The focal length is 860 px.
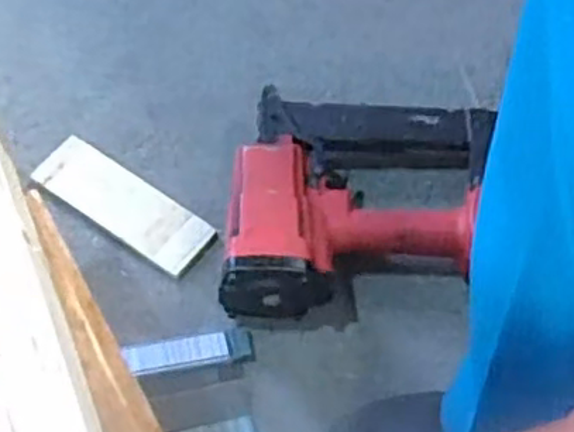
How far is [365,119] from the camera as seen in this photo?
2.726 ft

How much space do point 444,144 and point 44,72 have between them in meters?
0.410

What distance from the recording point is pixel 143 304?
749mm

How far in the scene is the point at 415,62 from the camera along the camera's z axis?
92.0 cm

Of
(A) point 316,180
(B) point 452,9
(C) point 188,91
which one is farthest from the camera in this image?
(B) point 452,9

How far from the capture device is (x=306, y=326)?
0.748 metres

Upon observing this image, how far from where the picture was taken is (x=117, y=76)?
887 millimetres

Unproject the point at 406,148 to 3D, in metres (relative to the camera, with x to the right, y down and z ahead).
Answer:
(0.112, -0.062, 0.824)

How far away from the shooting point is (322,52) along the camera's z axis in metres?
0.915

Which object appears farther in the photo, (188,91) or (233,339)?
(188,91)

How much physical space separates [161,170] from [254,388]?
24.7cm

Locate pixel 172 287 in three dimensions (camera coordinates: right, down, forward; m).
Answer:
(-0.103, 0.064, 0.764)

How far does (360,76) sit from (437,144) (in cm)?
12.1

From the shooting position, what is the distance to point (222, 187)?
830 millimetres

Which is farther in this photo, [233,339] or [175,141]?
[175,141]

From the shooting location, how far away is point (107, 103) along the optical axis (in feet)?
2.853

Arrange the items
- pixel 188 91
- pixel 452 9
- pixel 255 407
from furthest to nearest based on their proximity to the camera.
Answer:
pixel 452 9
pixel 188 91
pixel 255 407

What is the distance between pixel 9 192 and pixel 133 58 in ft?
1.365

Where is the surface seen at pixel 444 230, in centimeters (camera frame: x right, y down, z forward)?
(13.7, 1.4, 75.6)

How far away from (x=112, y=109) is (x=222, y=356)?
11.89 inches

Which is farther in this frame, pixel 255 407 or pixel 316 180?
pixel 316 180

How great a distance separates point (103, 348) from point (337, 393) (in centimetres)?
25.0

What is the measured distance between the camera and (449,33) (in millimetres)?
948
